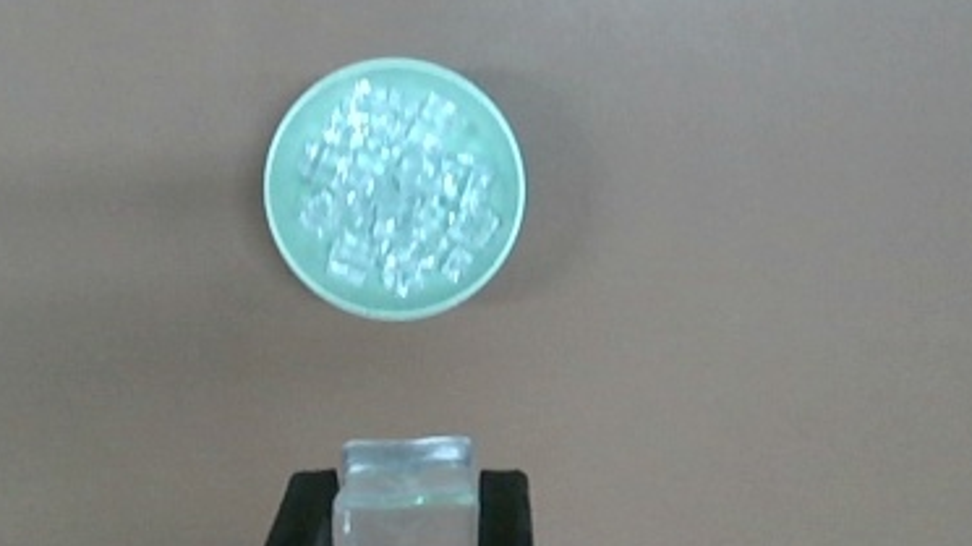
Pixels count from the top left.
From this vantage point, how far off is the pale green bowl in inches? 21.6
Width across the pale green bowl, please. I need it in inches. 5.3
